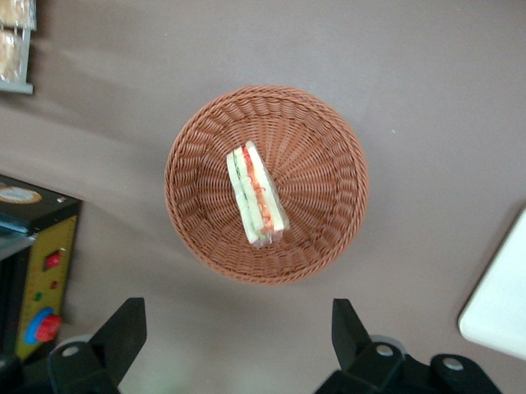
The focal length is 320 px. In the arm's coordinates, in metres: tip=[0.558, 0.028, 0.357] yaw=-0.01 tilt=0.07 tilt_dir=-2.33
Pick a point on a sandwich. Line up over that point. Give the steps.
Sandwich: at (256, 196)
Where the gripper would land: (263, 199)
Error right in the image ≈ -0.009 m
Error up in the image ≈ 0.003 m
Image right, in the arm's axes = (cos(yaw), sin(yaw)) = (cos(-0.01), sin(-0.01)) = (1.000, -0.010)
Image up, in the arm's axes = (-sin(yaw), cos(yaw)) = (0.010, 1.000)
Move = error right · image right + error up · image up = -0.009 · (1.000, -0.010) + 0.003 · (0.010, 1.000) = (-0.009, 0.003) m
Target = tip + move = (0.558, 0.028) + (-0.009, 0.003) = (0.549, 0.031) m
Distance to move = √((-0.009)² + 0.003²) = 0.009 m
Lined up before moving (within 0.02 m)? 0.009 < 0.02, so yes
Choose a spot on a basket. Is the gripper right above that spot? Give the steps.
Basket: at (329, 148)
Where the gripper would land: (263, 199)
Error right in the image ≈ 0.095 m
Error up in the image ≈ 0.060 m
Image right, in the arm's axes = (cos(yaw), sin(yaw)) = (cos(-0.01), sin(-0.01)) = (1.000, -0.010)
Image up, in the arm's axes = (-sin(yaw), cos(yaw)) = (0.010, 1.000)
Move = error right · image right + error up · image up = 0.095 · (1.000, -0.010) + 0.060 · (0.010, 1.000) = (0.096, 0.059) m
Target = tip + move = (0.558, 0.028) + (0.096, 0.059) = (0.654, 0.087) m
Distance to move = √(0.096² + 0.059²) = 0.113 m
Lined up (within 0.02 m)? 0.113 ≥ 0.02, so no
